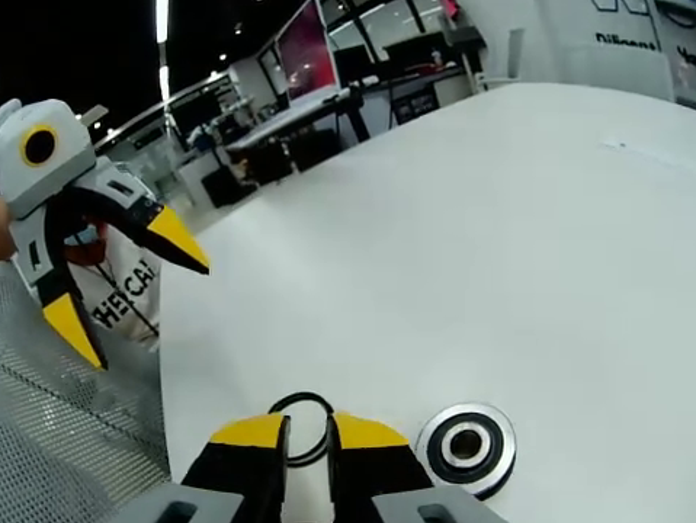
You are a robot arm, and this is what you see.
1. Compare the wheel at 467,446 with the spot at 436,398: which one is closer to the camera?
A: the spot at 436,398 B: the wheel at 467,446
B
2. Compare the spot at 423,304 with the spot at 468,32: which one is closer to the camera?
A: the spot at 423,304 B: the spot at 468,32
A
3. Compare the spot at 480,294 with the spot at 170,231: which one is closer to the camera?
A: the spot at 170,231 B: the spot at 480,294
A
